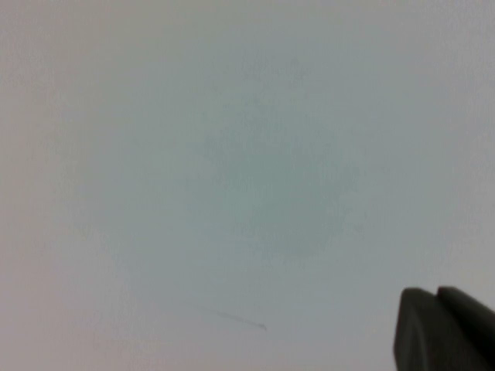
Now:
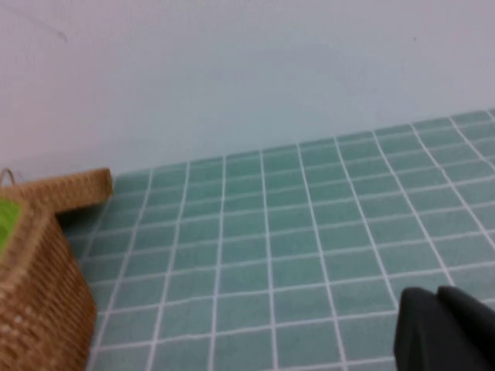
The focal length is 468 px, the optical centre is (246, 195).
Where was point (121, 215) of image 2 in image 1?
out of view
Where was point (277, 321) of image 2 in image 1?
out of view
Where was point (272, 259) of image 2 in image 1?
out of view
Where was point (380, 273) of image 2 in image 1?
out of view
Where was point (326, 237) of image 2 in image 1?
out of view
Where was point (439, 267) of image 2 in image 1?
out of view
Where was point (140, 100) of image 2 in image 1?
out of view
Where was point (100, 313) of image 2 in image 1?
out of view
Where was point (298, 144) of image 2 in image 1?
out of view
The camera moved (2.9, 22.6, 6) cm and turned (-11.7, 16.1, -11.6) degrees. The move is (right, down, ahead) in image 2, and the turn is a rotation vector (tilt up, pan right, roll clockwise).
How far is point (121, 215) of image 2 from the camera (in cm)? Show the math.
Match in image 1: out of view, so can't triangulate
Depth by eye ≈ 54.3 cm
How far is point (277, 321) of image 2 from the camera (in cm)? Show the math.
Match in image 1: out of view, so can't triangulate
Depth by eye ≈ 38.4 cm
